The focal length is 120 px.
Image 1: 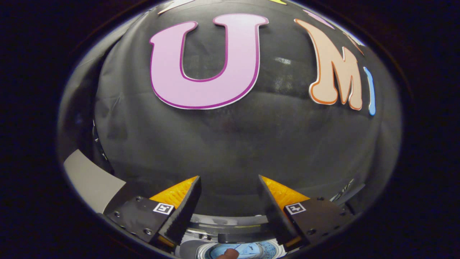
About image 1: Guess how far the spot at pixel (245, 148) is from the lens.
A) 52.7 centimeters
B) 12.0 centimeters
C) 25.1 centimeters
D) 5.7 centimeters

C

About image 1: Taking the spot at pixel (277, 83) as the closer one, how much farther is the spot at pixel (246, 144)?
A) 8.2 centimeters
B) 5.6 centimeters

B

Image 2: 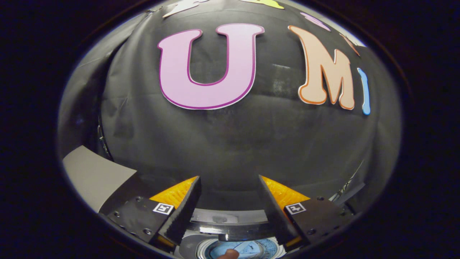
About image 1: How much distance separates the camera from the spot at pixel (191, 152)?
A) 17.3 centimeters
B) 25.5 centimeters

B

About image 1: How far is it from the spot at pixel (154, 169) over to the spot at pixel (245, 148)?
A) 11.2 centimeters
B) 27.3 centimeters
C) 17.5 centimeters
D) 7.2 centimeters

B

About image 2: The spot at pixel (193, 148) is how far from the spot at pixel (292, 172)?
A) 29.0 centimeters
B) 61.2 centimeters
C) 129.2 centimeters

A

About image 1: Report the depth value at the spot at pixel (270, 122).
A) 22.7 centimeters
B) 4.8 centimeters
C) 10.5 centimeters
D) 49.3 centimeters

A

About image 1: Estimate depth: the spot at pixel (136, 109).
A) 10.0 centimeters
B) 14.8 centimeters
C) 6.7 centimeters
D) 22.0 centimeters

D

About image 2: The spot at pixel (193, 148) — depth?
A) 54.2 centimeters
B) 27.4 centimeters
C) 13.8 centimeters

B

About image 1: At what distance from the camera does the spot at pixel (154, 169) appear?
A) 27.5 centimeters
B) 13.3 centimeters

A

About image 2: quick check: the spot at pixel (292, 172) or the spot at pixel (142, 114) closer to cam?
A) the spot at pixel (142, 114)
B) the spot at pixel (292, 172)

A

